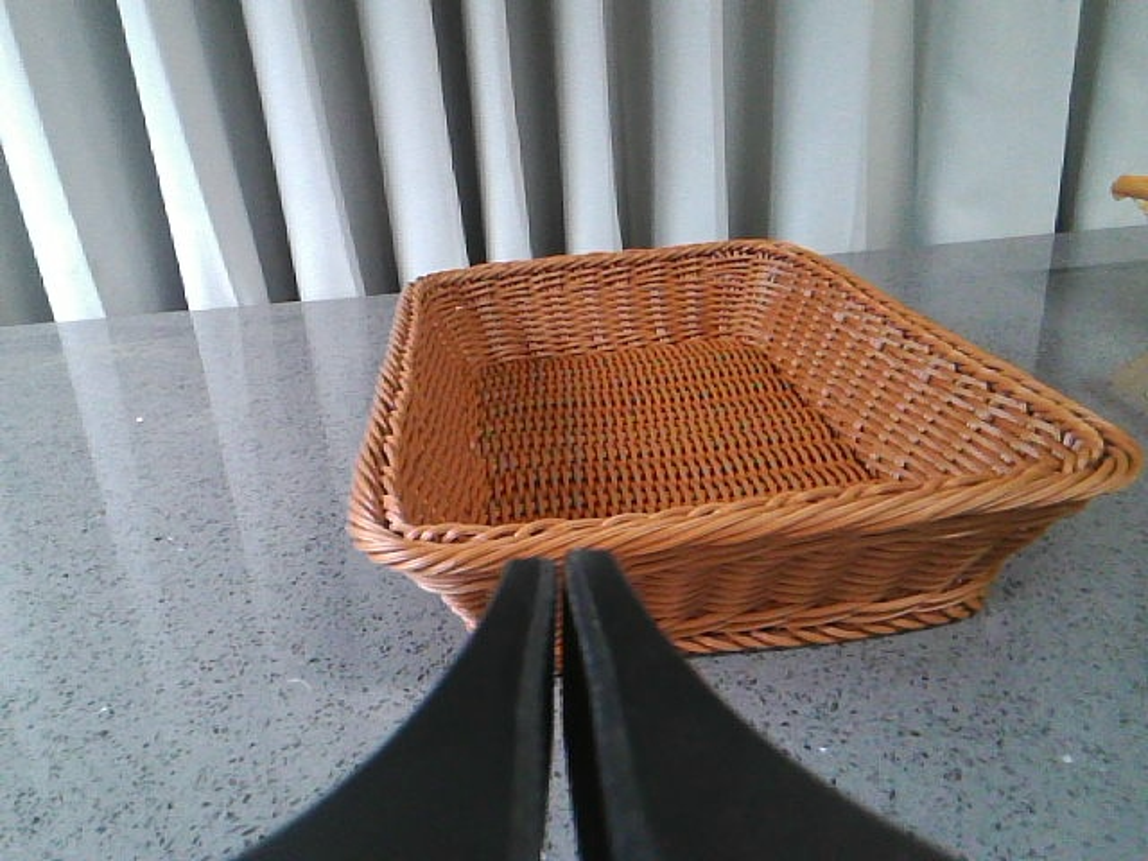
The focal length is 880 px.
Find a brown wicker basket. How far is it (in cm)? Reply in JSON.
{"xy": [754, 522], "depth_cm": 23.9}
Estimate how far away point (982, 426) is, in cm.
32.9
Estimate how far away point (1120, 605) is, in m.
0.303
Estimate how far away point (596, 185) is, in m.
0.737
